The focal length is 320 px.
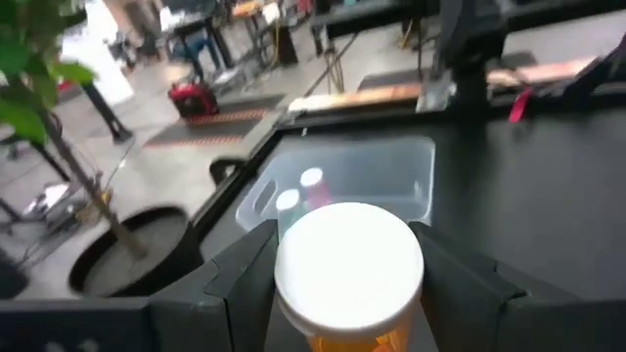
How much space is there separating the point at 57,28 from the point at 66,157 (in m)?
0.100

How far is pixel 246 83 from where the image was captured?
4160 millimetres

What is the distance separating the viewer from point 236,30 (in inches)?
157.95

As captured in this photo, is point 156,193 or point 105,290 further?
point 156,193

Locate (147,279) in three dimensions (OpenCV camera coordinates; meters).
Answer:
(-0.145, 0.086, 0.271)

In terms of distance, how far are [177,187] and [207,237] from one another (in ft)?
7.102

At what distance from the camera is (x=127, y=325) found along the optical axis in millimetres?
36

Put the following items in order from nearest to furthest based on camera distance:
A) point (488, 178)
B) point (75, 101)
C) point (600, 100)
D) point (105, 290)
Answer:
point (105, 290)
point (488, 178)
point (600, 100)
point (75, 101)

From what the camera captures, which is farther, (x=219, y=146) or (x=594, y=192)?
(x=219, y=146)

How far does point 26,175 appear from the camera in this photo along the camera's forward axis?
3.183 m

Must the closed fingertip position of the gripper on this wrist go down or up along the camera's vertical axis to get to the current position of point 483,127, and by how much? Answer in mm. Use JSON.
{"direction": "up", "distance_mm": 96}

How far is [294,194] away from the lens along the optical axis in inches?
14.03

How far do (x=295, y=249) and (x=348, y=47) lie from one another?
4.363m

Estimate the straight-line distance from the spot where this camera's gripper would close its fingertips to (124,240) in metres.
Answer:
0.276

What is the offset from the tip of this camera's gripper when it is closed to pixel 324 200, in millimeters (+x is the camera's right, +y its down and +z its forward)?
(0, 8, 279)

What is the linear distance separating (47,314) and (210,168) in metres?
0.557

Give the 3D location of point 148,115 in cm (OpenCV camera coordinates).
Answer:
(-221.4, -83.4, 416.2)

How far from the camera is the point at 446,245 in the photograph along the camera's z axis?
0.084 metres

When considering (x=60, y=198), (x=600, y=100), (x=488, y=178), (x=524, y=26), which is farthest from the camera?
(x=60, y=198)

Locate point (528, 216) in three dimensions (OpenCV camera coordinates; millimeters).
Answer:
(218, 39, 322)

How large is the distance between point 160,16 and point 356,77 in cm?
246.8

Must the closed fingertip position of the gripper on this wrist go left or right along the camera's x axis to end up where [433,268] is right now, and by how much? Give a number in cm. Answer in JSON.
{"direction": "right", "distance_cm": 2.2}

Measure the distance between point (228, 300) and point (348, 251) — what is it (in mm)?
45

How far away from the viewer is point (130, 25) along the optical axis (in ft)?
13.587

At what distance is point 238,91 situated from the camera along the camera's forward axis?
13.320 ft

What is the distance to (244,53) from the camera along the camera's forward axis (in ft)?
13.660

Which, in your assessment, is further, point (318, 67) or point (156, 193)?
point (318, 67)
